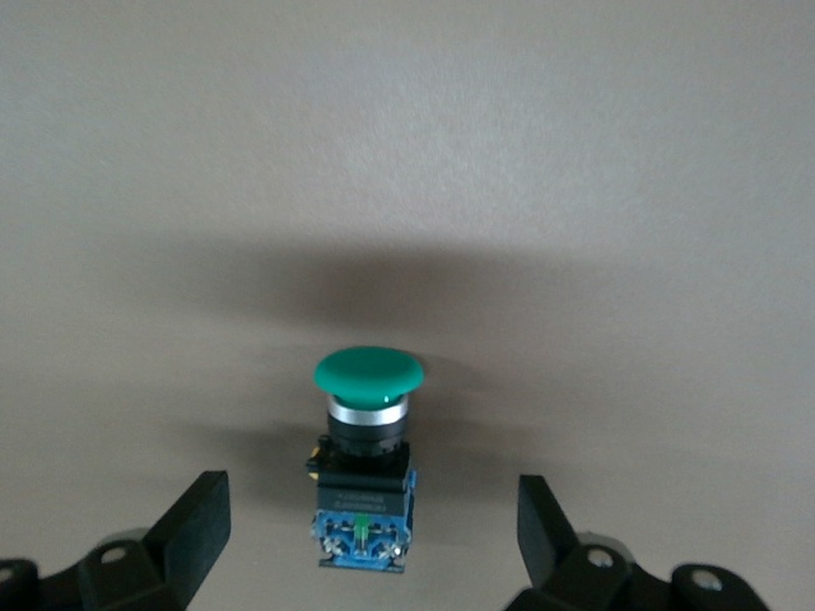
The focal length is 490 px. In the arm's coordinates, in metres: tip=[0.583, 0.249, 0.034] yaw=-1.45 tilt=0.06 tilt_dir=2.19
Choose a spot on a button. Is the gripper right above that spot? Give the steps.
Button: at (367, 447)
Going straight down, the gripper lands at: (381, 471)
Error right in the image ~ -0.005 m
Error up in the image ~ 0.009 m
Image right, in the arm's axes = (cos(yaw), sin(yaw)) = (cos(-1.45), sin(-1.45)) = (0.121, -0.993)
Image up, in the arm's axes = (-sin(yaw), cos(yaw)) = (0.993, 0.121)
Move = error right * image right + error up * image up = -0.005 * (0.121, -0.993) + 0.009 * (0.993, 0.121) = (0.008, 0.006) m
Target = tip + move = (0.583, 0.249) + (0.008, 0.006) = (0.591, 0.255) m
Distance to move = sqrt(0.008**2 + 0.006**2) = 0.010 m
Lined up (within 0.02 m)? 0.010 < 0.02, so yes
